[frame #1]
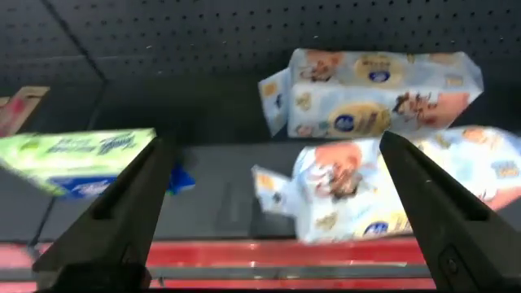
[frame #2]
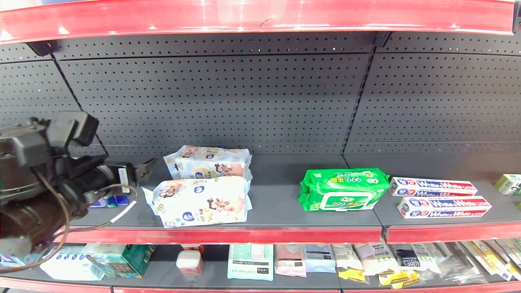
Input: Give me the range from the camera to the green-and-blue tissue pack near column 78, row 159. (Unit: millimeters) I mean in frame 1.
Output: Roughly 283 mm
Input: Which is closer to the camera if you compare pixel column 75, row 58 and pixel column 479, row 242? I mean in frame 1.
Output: Pixel column 479, row 242
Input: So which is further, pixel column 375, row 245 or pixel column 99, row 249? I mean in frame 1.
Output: Pixel column 375, row 245
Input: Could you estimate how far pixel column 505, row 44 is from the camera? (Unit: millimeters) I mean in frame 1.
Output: Roughly 429 mm
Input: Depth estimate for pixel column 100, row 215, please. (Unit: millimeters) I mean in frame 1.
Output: Roughly 79 mm
